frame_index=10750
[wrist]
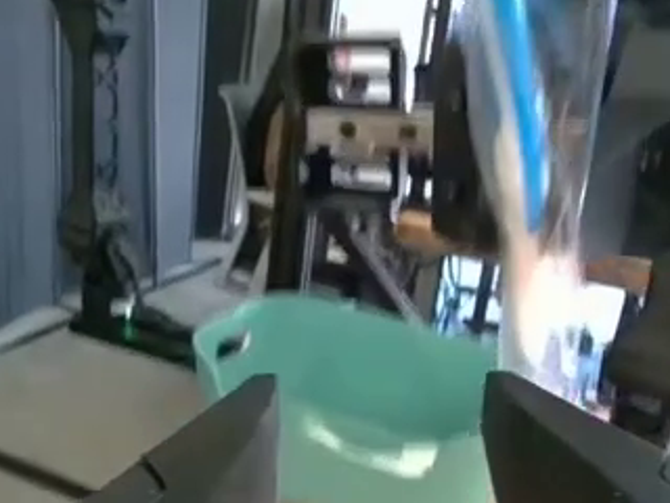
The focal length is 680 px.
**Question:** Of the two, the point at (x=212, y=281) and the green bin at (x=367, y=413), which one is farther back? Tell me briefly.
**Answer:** The point at (x=212, y=281), by depth.

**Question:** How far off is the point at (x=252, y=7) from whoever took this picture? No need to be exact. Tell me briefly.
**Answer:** Somewhere near 356 cm.

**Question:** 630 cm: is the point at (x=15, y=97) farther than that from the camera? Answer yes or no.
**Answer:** no

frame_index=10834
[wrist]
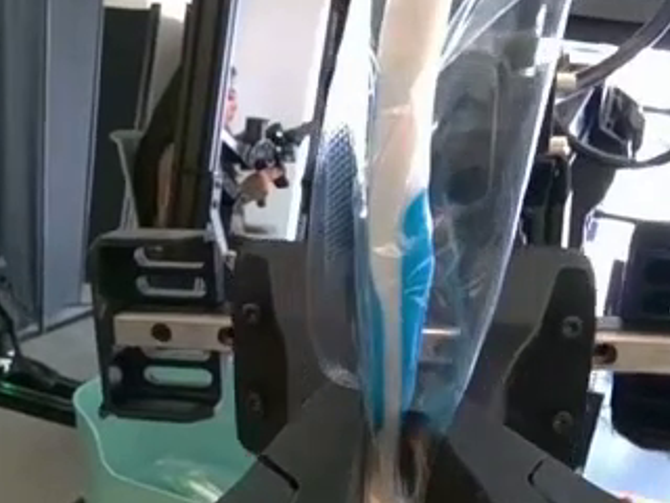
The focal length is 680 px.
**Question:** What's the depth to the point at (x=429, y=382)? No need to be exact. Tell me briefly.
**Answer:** Around 10 cm.

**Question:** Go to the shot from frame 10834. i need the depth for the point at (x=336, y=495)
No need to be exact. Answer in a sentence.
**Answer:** It's about 7 cm away.

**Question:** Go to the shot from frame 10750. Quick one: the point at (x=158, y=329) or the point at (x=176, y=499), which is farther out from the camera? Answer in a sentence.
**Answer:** It would be the point at (x=158, y=329).

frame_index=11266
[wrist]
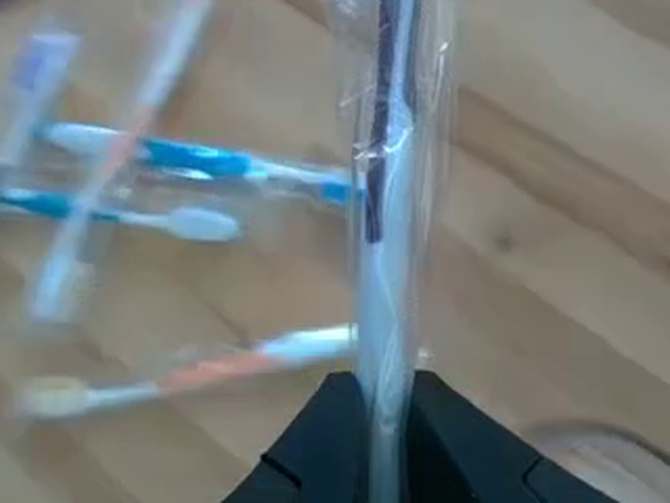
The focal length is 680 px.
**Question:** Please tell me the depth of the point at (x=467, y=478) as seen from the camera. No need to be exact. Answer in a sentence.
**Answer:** I'd say 7 cm.

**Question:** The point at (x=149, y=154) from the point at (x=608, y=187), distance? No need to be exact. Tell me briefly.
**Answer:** 20 cm or so.

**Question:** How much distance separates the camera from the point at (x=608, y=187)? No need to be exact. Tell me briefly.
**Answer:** Close to 28 cm.

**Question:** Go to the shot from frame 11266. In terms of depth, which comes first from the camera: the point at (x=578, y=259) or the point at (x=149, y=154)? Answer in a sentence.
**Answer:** The point at (x=578, y=259) is in front.

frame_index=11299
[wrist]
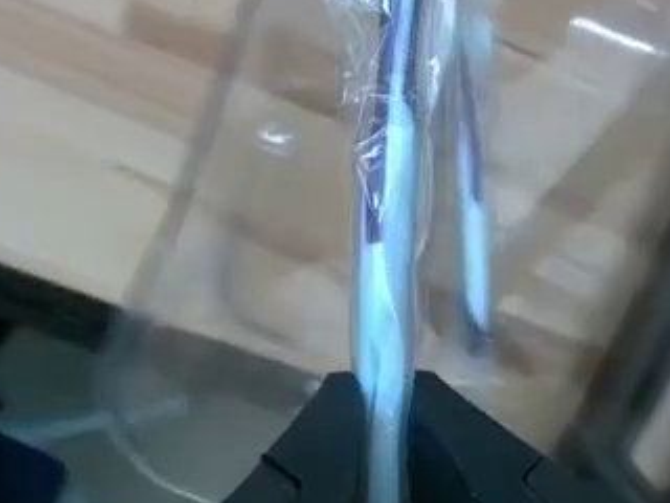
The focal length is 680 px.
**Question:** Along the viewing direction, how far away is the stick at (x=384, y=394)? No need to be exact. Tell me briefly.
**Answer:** Roughly 9 cm.

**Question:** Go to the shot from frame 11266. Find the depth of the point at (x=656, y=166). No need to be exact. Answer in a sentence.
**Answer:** I'd estimate 27 cm.

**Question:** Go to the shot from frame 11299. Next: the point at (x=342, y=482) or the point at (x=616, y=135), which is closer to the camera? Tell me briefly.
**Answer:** The point at (x=342, y=482), by the look of it.

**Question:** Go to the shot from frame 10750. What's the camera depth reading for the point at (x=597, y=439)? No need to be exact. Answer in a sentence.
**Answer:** The camera is 8 cm from the point at (x=597, y=439).

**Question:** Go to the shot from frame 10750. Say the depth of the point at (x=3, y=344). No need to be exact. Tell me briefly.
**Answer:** Maybe 269 cm.

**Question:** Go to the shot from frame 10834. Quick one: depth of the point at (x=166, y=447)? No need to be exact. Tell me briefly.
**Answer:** Close to 68 cm.

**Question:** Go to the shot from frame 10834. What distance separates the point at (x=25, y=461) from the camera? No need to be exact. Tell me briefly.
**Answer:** 220 cm.

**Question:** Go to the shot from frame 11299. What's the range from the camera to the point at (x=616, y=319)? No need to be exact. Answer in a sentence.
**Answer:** The point at (x=616, y=319) sits about 27 cm away.

